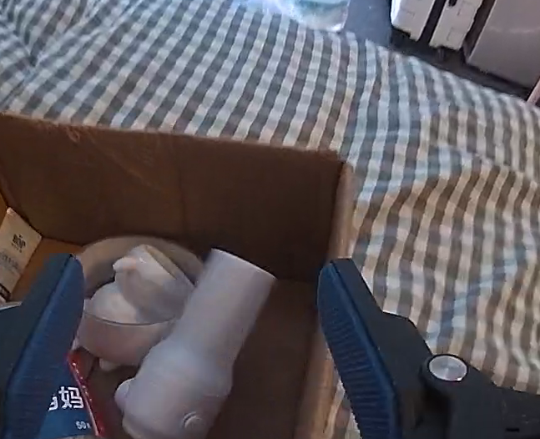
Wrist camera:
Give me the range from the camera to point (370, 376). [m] 0.087 meters.
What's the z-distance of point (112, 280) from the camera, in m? 0.279 meters.
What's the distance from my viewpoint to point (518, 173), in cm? 40.4 centimeters.
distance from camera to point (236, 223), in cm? 28.5 centimeters.
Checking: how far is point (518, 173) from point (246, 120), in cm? 23.6 centimeters.
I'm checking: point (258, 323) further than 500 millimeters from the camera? No.
